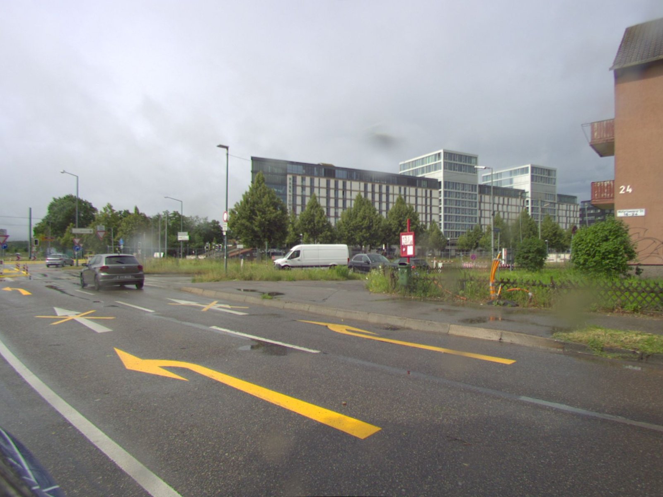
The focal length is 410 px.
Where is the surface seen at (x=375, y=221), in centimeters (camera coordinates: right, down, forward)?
(819, -486, 7671)

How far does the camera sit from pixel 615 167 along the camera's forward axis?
1780 centimetres

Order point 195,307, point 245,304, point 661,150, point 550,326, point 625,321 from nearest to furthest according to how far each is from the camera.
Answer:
point 625,321 < point 550,326 < point 195,307 < point 245,304 < point 661,150

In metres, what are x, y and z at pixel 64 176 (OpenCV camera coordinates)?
(-29.23, -7.64, 46.16)

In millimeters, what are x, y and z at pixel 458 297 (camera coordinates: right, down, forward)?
(3640, 1362, 11743)

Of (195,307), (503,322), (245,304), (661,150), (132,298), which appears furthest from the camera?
(661,150)

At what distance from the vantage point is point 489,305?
10.6m

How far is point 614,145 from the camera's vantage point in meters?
17.9

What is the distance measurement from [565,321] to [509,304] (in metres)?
1.28

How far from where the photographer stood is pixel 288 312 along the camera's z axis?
10.9 m

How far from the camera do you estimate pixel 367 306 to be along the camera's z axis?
10793 millimetres

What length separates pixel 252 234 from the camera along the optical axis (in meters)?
66.1

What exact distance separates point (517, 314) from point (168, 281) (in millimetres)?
27725

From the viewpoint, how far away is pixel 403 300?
497 inches

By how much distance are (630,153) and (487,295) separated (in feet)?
38.8

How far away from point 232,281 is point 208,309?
35.0ft

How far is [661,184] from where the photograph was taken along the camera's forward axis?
1669cm

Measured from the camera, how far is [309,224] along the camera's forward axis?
240 feet

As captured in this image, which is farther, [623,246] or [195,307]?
[623,246]

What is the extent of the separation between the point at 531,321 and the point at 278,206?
2461 inches

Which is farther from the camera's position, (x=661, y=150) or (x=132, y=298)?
(x=661, y=150)

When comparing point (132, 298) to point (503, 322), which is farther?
point (132, 298)

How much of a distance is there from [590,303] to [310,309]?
6674 mm
